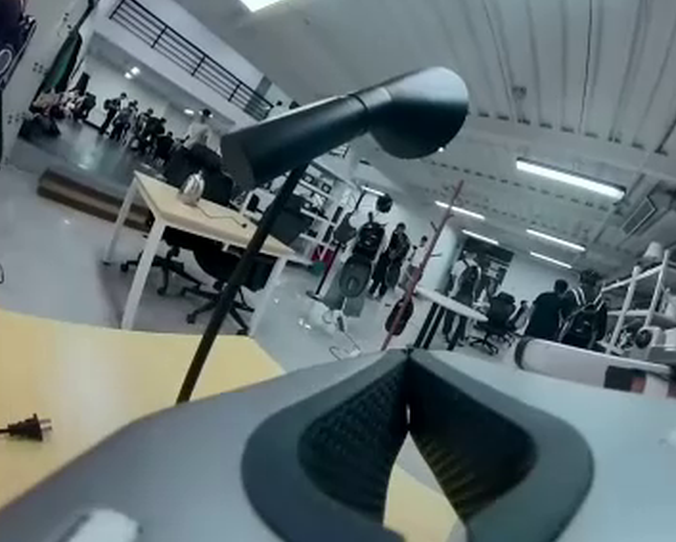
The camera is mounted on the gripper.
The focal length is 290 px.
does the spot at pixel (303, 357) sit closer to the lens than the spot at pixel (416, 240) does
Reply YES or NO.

YES

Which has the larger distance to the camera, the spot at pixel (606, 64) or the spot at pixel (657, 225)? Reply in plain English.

I'd go with the spot at pixel (657, 225).

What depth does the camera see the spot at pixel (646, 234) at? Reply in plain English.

267 centimetres from the camera.

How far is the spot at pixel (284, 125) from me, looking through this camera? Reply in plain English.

20 centimetres or so.

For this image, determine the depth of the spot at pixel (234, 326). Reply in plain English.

It's roughly 234 centimetres from the lens.

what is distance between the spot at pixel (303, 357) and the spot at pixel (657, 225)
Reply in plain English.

About 430 centimetres apart.

